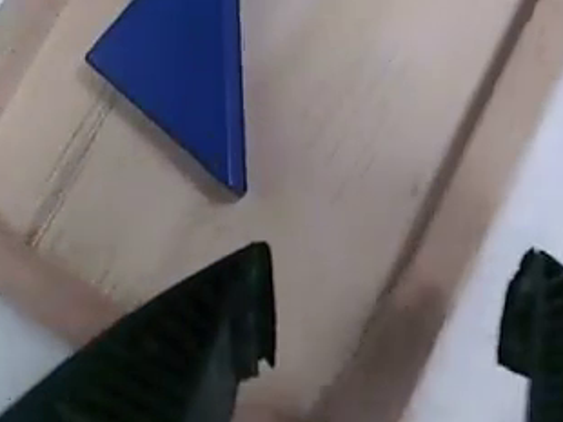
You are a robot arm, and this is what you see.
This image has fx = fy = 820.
Question: What's the depth to the surface at <407, 221> in meters? No need to be exact.
Answer: 0.17

Question: What's the depth to the square wooden tray at <547, 30> in meters? No need to be exact.
Answer: 0.17

Question: What's the depth to the surface at <503, 210> in meters? No need to be exact.
Answer: 0.17

Question: What's the depth to the surface at <400, 140> in meters? No need to be exact.
Answer: 0.17

Question: What's the depth to the surface at <180, 171> in meters? No need to be exact.
Answer: 0.19

